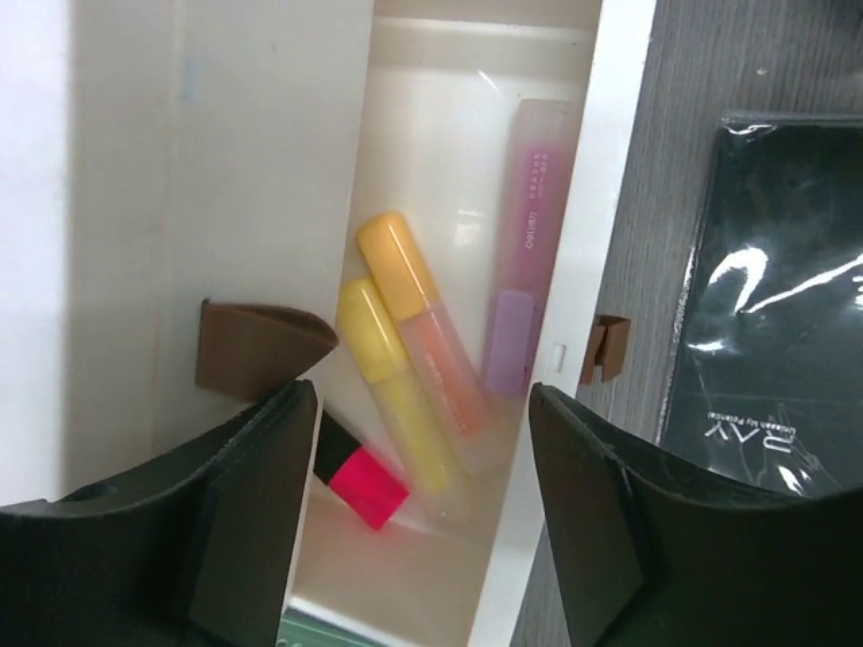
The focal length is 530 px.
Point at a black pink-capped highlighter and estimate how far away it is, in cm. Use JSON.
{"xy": [348, 471], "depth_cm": 24.7}
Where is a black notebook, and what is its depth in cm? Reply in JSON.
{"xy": [762, 410], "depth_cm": 27.3}
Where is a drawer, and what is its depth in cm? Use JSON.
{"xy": [202, 148], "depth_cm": 10.5}
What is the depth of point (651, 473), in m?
0.081
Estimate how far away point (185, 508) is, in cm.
6.8
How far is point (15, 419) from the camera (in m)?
0.089
